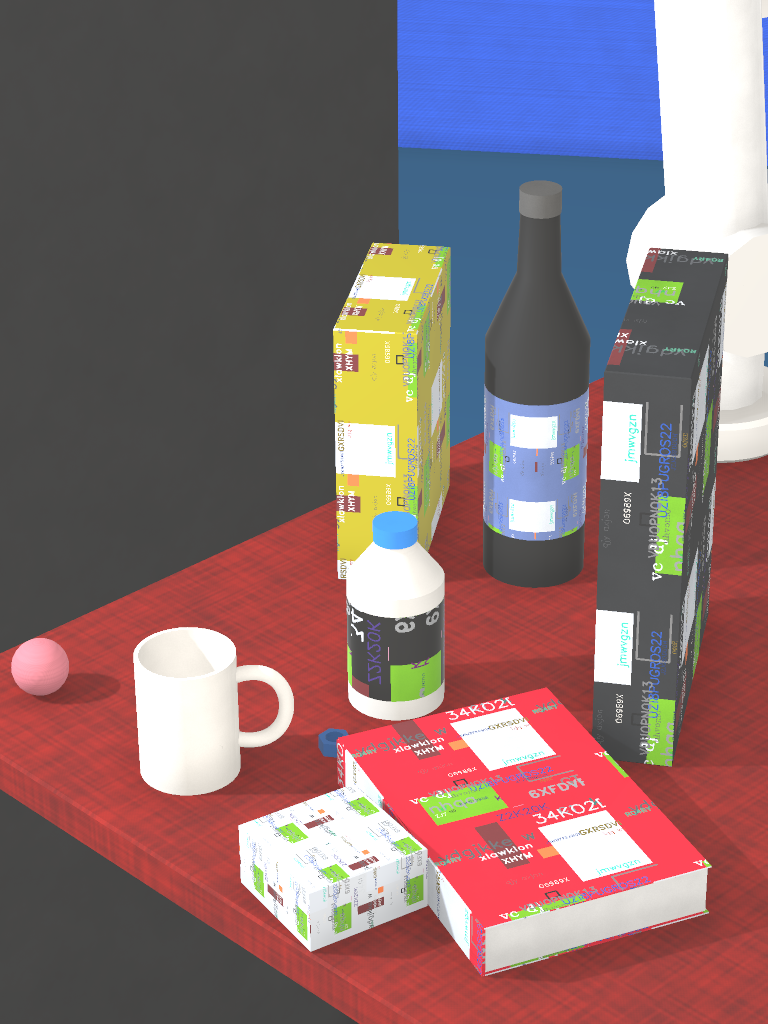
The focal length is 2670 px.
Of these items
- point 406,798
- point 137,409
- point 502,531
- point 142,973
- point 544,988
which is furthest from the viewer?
point 142,973

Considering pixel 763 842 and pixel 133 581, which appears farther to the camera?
pixel 133 581

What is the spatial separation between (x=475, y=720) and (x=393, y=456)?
259 millimetres

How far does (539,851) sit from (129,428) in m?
0.863

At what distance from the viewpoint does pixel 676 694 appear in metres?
1.748

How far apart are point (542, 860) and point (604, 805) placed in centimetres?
7.2

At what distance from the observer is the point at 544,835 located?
1641 millimetres

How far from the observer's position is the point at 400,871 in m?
1.610

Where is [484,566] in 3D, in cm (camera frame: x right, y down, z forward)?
(7.6, 4.1, 200.7)

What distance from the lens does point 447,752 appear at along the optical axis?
5.653 ft

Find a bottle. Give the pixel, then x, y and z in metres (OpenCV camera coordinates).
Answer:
[395,624], at (0.008, 0.075, 1.787)

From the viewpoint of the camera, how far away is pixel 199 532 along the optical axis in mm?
2485

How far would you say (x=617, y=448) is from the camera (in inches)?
65.66

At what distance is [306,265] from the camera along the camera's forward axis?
2.466 m

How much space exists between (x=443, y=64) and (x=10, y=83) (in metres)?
3.176

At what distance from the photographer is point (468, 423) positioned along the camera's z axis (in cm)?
424.5

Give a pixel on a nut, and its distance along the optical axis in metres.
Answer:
(330, 741), 1.795 metres

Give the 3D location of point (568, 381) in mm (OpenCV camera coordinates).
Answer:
(132, -93, 1908)
